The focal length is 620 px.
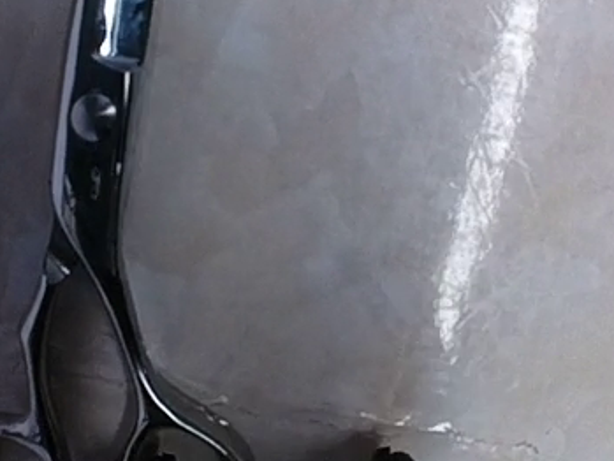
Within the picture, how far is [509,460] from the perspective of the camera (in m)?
0.106

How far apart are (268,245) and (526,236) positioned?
4.2cm

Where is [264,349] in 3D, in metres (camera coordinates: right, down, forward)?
(-0.007, 0.019, 0.099)

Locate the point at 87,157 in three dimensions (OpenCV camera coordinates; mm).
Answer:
(-33, -11, 90)

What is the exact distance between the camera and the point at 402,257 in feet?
0.317

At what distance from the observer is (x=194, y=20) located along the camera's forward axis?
0.087 m

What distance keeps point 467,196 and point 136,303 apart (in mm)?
55

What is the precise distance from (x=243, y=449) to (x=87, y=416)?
2.8cm

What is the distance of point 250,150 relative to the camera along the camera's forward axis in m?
0.092

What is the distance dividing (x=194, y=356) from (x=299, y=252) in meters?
0.024

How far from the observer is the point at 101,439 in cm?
10.2

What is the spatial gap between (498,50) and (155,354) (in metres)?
0.073

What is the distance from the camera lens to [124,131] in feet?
0.295

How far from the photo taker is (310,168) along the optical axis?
0.093m

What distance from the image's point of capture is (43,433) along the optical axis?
3.96 inches

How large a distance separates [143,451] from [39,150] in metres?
0.054

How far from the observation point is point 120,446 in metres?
0.102

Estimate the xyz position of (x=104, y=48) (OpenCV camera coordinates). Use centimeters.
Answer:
(-3.0, -2.7, 8.7)
